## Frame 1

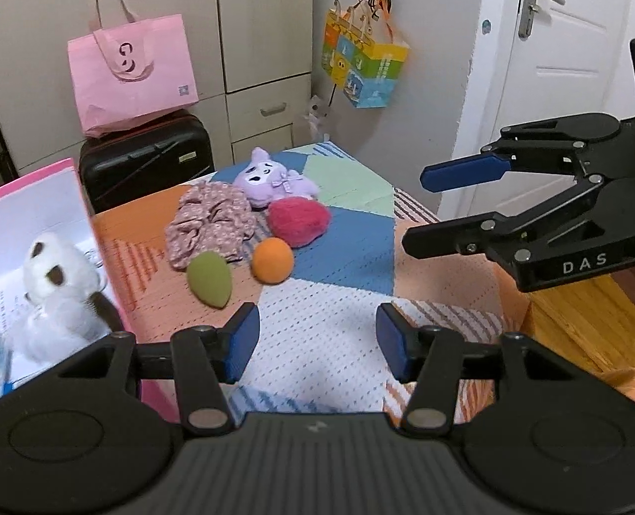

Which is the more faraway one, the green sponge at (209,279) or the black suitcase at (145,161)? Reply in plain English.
Probably the black suitcase.
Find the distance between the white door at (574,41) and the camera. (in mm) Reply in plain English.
808 mm, roughly.
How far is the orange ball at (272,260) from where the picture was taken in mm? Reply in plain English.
Looks like 348 mm.
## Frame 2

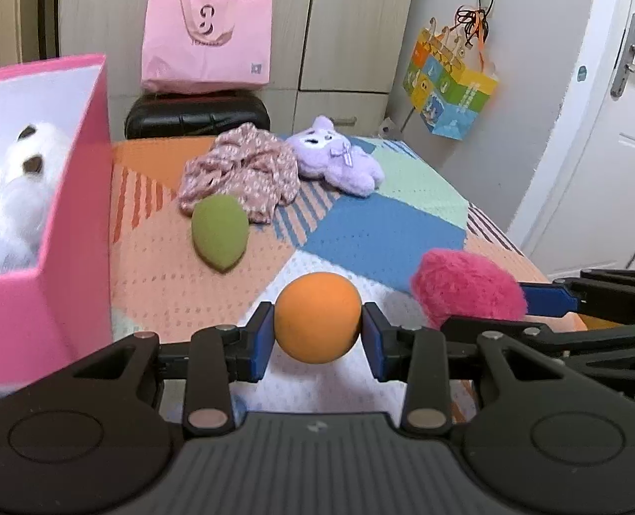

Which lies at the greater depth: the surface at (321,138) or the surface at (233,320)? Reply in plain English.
The surface at (321,138) is further away.
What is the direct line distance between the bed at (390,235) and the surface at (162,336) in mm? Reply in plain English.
They're about 199 mm apart.
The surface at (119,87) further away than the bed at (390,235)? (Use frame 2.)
Yes.
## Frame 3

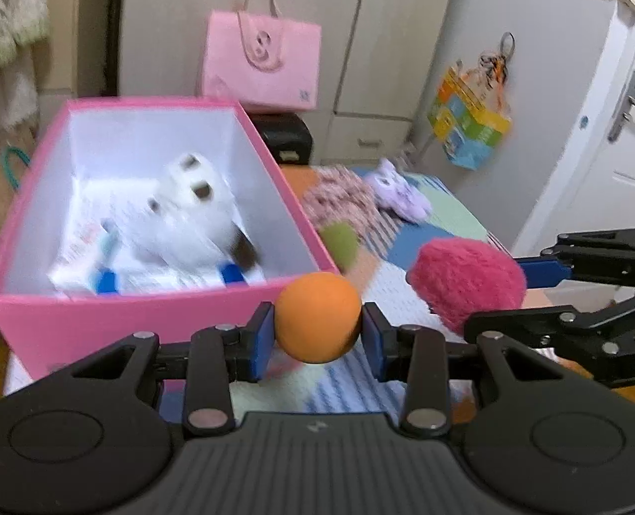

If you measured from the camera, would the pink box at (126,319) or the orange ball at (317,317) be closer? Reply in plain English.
The orange ball, by the look of it.
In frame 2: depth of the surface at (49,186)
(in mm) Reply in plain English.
It's roughly 204 mm from the lens.
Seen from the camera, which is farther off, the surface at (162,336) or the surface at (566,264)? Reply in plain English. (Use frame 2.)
The surface at (566,264).
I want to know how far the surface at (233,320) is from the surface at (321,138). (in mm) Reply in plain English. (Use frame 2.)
It's about 208 mm.
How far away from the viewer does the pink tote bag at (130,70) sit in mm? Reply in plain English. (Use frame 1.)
I'd say 759 mm.
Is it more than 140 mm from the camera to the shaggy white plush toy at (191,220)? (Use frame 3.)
Yes.
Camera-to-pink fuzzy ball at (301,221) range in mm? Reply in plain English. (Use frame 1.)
Approximately 380 mm.
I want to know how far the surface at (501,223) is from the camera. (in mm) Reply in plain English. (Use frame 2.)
842 mm from the camera.
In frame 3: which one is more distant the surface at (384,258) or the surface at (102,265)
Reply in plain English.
The surface at (384,258) is the more distant one.
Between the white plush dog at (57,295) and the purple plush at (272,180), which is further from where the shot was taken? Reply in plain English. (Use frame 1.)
The purple plush lies farther out.
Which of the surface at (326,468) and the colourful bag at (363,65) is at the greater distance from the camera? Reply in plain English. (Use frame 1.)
It's the colourful bag at (363,65).
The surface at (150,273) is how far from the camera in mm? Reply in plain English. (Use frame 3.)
The depth is 296 mm.
